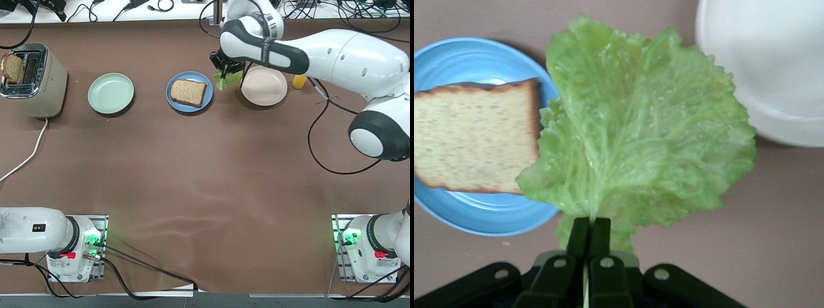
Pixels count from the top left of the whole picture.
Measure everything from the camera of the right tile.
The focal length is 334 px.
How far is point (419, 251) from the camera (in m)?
0.391
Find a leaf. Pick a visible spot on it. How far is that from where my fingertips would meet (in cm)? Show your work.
Where the fingertips would meet: at (593, 238), depth ~ 16.4 cm
Leaf: at (639, 129), depth ~ 17.3 cm
Forward = object depth - fingertip depth = 17.3 - 16.4 = 0.9 cm
Right of the fingertips ~ 2.3 cm
Down from the fingertips ~ -5.4 cm
Straight-line distance = sqrt(forward**2 + right**2 + down**2) = sqrt(0.9**2 + 2.3**2 + (-5.4)**2) = 5.9 cm
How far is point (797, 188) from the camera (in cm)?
31.1
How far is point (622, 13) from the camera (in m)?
0.292
